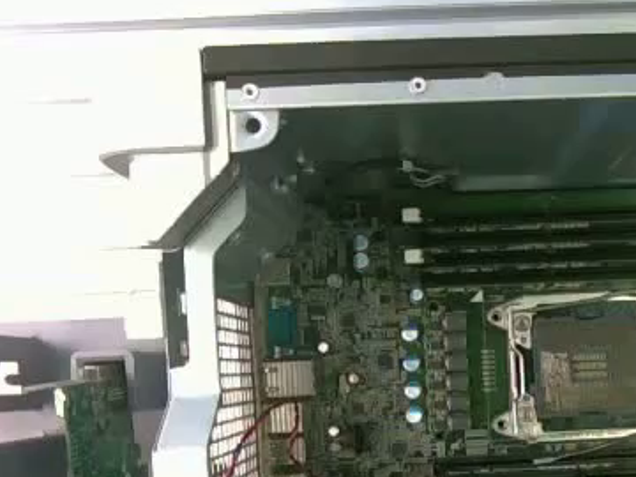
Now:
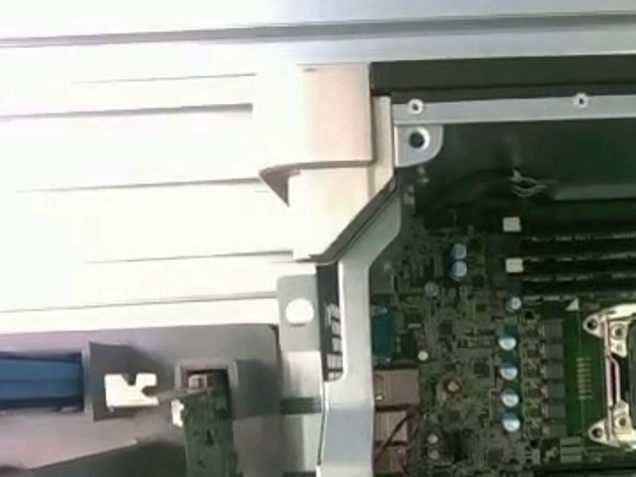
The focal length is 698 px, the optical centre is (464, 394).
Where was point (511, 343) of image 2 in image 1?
[413, 335]
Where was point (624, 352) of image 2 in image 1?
[528, 344]
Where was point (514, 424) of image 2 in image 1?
[416, 416]
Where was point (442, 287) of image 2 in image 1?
[346, 278]
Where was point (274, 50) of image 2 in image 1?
[181, 41]
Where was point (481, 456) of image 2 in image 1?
[385, 449]
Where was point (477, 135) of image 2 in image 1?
[320, 120]
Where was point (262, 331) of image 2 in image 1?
hidden
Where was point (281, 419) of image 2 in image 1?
hidden
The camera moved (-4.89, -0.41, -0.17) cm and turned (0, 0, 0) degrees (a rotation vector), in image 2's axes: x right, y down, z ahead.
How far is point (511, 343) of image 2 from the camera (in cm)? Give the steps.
Same point in image 1: (413, 335)
Lens distortion: small
Corrected for the turn = (413, 335) rotated by (0, 0, 0) degrees = (413, 335)
Disparity in x = 413 - 511 = -98 px
Pixels from centre = 413 - 464 = -51 px
Depth = (focal length * move right - pixels from centre * move ahead) / disparity = (698 * (-4.89) - (-51) * (-0.17)) / (-98) = (-3413.22 - 8.67) / (-98) = -3421.89 / (-98) = 34.9 cm
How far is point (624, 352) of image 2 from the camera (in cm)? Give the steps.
Same point in image 1: (528, 344)
Lens distortion: small
Corrected for the turn = (528, 344) rotated by (0, 0, 0) degrees = (528, 344)
Disparity in x = 528 - 624 = -96 px
Pixels from centre = 528 - 464 = 64 px
Depth = (focal length * move right - pixels from centre * move ahead) / disparity = (698 * (-4.89) - 64 * (-0.17)) / (-96) = (-3413.22 - (-10.88)) / (-96) = -3402.34 / (-96) = 35.4 cm
